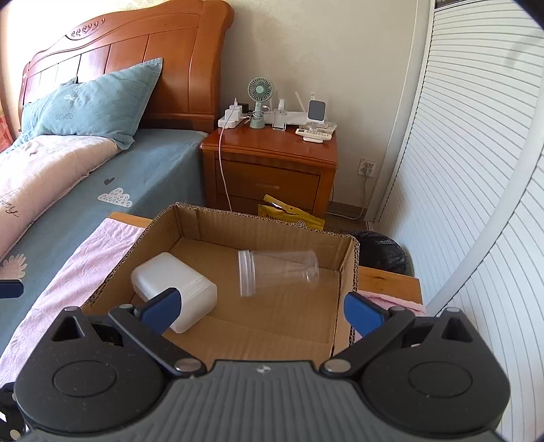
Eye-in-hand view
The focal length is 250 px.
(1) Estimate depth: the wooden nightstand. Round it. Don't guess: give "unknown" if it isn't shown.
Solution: Approx. 85 cm.
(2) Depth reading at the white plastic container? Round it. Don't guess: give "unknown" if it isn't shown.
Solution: Approx. 26 cm.
